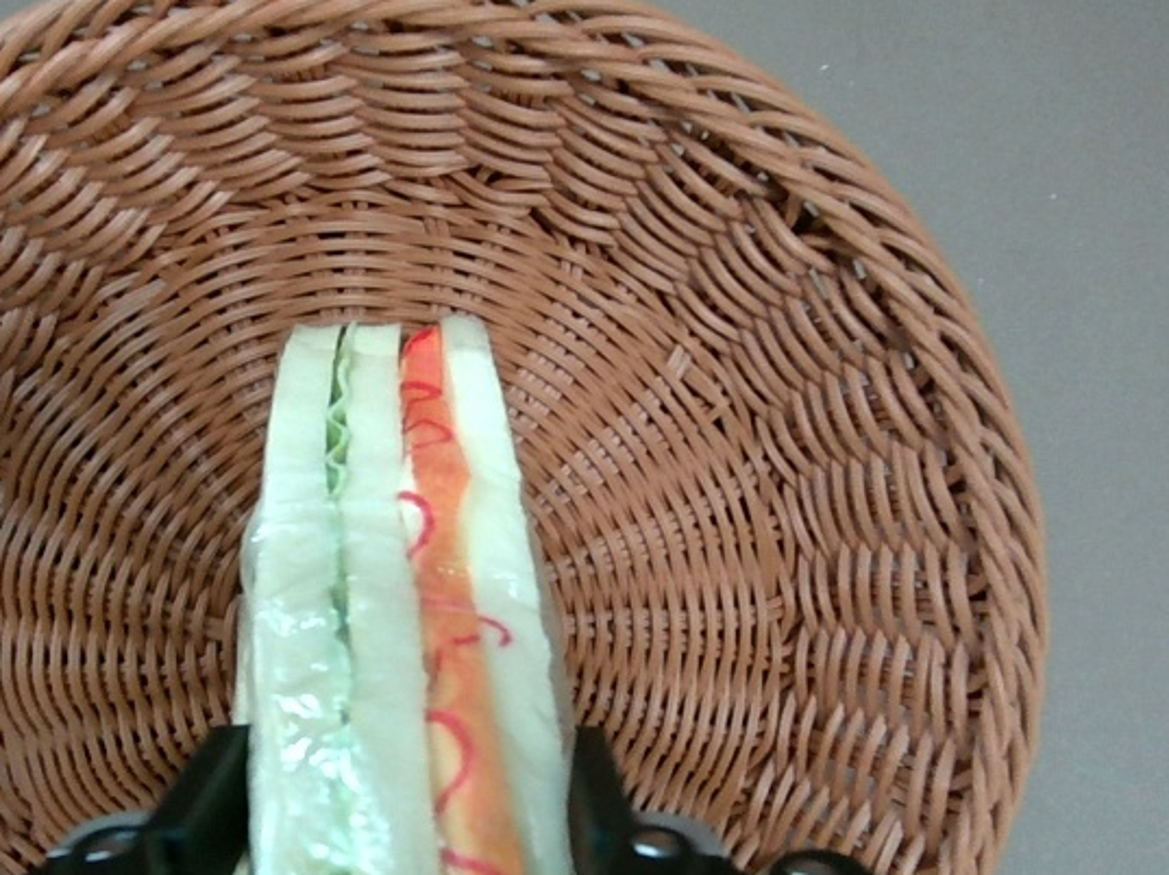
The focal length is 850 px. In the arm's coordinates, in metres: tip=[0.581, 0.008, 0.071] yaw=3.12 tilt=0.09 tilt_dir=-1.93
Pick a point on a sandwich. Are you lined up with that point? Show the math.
Sandwich: pixel (401, 678)
Going straight down, the gripper lands at: (415, 762)
Gap right in the image ≈ -0.001 m
Gap up in the image ≈ 0.025 m
Image right, in the arm's axes = (cos(yaw), sin(yaw)) = (cos(3.12), sin(3.12)) = (-1.000, 0.022)
Image up, in the arm's axes = (-sin(yaw), cos(yaw)) = (-0.022, -1.000)
Move = gap right × image right + gap up × image up = -0.001 × (-1.000, 0.022) + 0.025 × (-0.022, -1.000) = (0.000, -0.025) m
New position = tip + move = (0.581, 0.008) + (0.000, -0.025) = (0.581, -0.017) m
Length of the move = √(0.000² + (-0.025)²) = 0.025 m
Lined up (within 0.02 m)? 0.025 ≥ 0.02, so no
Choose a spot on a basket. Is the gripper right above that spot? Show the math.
Basket: pixel (797, 395)
Going straight down, the gripper lands at: (415, 762)
Gap right in the image ≈ 0.093 m
Gap up in the image ≈ 0.072 m
Image right, in the arm's axes = (cos(yaw), sin(yaw)) = (cos(3.12), sin(3.12)) = (-1.000, 0.022)
Image up, in the arm's axes = (-sin(yaw), cos(yaw)) = (-0.022, -1.000)
Move = gap right × image right + gap up × image up = 0.093 × (-1.000, 0.022) + 0.072 × (-0.022, -1.000) = (-0.095, -0.070) m
New position = tip + move = (0.581, 0.008) + (-0.095, -0.070) = (0.486, -0.062) m
Length of the move = √((-0.095)² + (-0.070)²) = 0.118 m
Lined up (within 0.02 m)? 0.118 ≥ 0.02, so no
